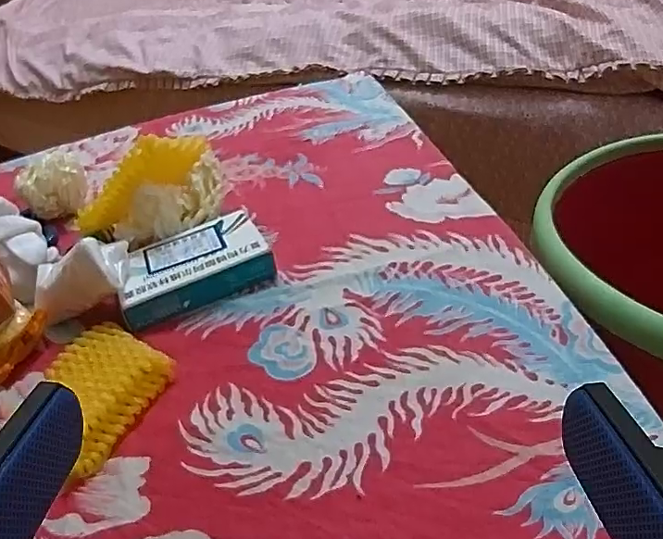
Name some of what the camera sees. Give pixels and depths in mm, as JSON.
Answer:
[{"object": "pink-covered bed", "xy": [341, 6], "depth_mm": 966}]

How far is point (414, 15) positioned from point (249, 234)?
671 millimetres

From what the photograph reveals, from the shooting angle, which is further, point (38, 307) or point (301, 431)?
point (38, 307)

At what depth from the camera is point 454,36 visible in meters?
0.795

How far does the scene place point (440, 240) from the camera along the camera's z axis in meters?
0.330

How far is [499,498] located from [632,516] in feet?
0.421

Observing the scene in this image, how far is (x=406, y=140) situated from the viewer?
43.6cm

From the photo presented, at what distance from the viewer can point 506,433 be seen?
0.724ft

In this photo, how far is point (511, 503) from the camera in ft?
0.642

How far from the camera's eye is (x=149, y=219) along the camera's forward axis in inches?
13.05

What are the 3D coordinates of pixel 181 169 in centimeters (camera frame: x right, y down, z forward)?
(-9.3, -6.1, 34.5)

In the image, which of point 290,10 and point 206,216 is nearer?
point 206,216

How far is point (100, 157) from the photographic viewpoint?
0.500m

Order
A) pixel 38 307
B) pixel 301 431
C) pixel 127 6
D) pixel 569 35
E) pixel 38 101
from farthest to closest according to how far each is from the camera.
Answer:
pixel 127 6
pixel 38 101
pixel 569 35
pixel 38 307
pixel 301 431

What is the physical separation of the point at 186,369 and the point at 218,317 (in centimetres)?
3.9

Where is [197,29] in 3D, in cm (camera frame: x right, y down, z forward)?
(-27.5, -48.8, 107.8)

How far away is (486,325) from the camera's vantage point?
0.887ft

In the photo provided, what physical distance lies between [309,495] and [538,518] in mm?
88
